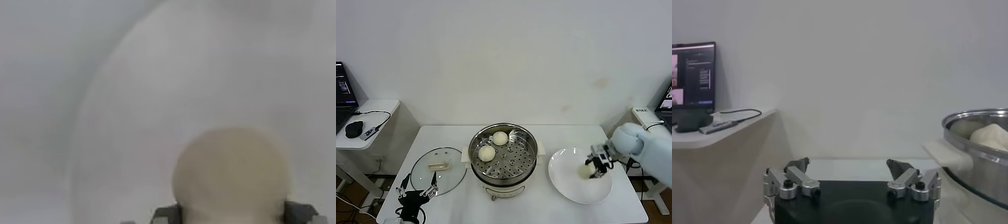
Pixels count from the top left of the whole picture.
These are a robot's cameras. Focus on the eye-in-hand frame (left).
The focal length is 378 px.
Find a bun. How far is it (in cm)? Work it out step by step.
Position in the image: (229, 176)
Edge pixels: (173, 187), (289, 187)
Apparent size = 289 - 173 = 116 px
Real size ~ 7.2 cm
Distance = focal length * real size / apparent size = 378 * 7.2 / 116 = 23.5 cm
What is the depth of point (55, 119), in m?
0.28
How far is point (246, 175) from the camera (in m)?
0.23
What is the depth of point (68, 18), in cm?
28.1
